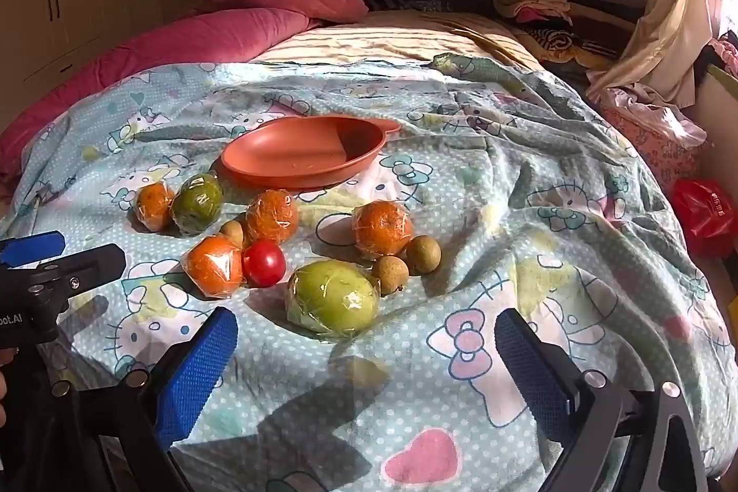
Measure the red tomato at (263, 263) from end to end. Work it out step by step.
Physical size ≈ 3.1 cm
Edges: (263, 240), (263, 287)
Size in pixels = 287 − 240 = 47 px
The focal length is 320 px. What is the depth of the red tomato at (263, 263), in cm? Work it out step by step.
Distance = focal length × physical size / size in pixels = 320 × 3.1 / 47 = 21.1 cm
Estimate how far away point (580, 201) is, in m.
0.244
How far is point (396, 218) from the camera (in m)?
0.200
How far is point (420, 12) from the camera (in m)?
1.383
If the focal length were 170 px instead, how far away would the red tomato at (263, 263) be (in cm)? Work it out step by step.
Distance = focal length × physical size / size in pixels = 170 × 3.1 / 47 = 11.2 cm
